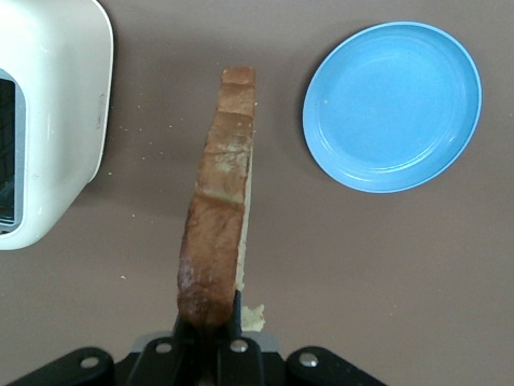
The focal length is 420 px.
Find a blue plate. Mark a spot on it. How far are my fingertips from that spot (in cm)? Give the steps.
Where the fingertips would meet: pixel (211, 313), depth: about 16.4 cm
Blue plate: pixel (392, 102), depth: about 48.0 cm
Ahead = object depth - fingertip depth = 48.0 - 16.4 = 31.6 cm
Right of the fingertips: about 18.9 cm
Down from the fingertips: about -12.3 cm
Distance = sqrt(ahead^2 + right^2 + down^2) = sqrt(31.6^2 + 18.9^2 + (-12.3)^2) = 38.8 cm
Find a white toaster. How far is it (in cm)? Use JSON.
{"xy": [0, 64], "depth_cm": 30.3}
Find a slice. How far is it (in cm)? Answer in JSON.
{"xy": [213, 245], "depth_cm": 12.6}
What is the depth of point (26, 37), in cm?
30.0
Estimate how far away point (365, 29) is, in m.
0.431
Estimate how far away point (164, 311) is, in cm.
60.1
